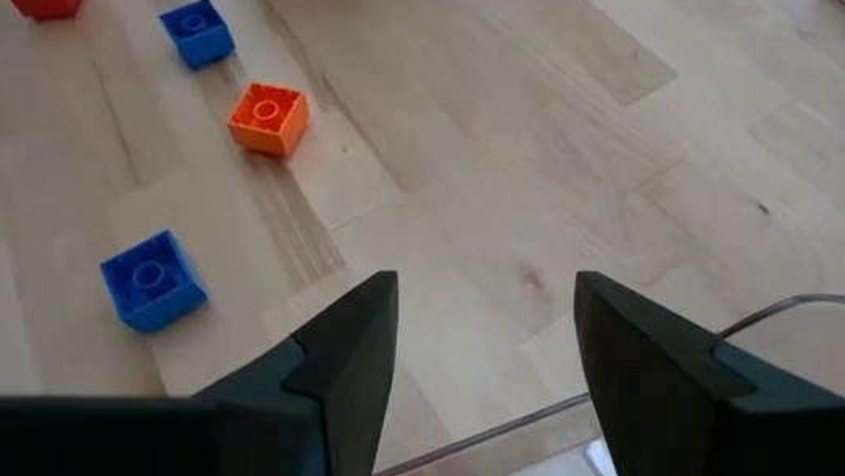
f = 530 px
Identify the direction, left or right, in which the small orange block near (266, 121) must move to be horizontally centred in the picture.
Right.
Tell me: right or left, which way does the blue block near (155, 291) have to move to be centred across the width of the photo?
Right.
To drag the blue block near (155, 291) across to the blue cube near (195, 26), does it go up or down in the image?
Up.
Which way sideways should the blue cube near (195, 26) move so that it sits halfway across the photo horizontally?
Right.
